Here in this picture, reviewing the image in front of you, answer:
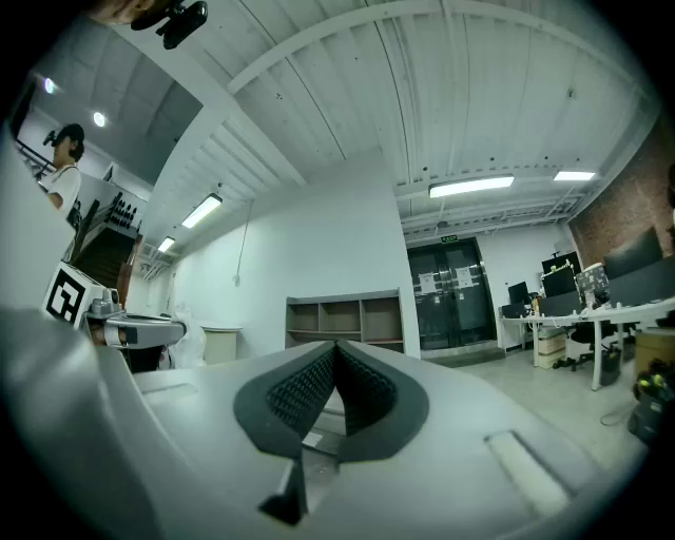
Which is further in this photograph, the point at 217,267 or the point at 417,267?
the point at 417,267

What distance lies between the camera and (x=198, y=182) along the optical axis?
166.6cm

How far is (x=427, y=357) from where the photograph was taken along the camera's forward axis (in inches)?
107.87

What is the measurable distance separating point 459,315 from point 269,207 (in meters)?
3.97

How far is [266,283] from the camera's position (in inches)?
62.13

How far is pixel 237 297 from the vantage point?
1.71m

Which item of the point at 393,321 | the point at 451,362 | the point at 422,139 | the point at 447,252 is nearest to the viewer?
the point at 393,321

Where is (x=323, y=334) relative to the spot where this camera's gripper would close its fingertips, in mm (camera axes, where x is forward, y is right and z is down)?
(1058, -109, 471)

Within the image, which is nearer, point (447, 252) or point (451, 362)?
point (451, 362)

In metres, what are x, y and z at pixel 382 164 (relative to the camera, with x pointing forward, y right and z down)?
(1.430, 0.447, -1.047)

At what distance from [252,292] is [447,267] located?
12.162 feet

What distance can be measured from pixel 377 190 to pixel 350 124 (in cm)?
74.4

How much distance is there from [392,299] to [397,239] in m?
0.45

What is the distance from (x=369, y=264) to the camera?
120.0 cm

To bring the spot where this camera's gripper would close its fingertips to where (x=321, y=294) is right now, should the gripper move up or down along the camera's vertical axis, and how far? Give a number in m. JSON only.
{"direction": "down", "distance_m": 0.177}

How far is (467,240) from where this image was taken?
3065 mm

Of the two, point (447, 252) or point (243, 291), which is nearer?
point (243, 291)

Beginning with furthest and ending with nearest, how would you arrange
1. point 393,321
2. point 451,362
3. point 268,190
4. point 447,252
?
point 447,252
point 451,362
point 268,190
point 393,321

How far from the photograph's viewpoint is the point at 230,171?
165.2cm

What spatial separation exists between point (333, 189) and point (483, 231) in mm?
3544

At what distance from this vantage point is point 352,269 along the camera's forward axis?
4.074 ft

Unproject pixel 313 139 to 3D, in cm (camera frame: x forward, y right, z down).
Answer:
(140.9, -25.9, -133.8)

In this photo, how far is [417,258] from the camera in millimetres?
3482

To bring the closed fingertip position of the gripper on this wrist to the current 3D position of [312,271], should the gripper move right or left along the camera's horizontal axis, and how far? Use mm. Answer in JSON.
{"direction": "left", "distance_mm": 219}

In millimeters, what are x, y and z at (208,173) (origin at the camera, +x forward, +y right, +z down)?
(1581, -1723, -1236)

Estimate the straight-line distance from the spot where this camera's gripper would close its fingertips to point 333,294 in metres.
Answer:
1.15

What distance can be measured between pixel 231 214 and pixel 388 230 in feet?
8.62
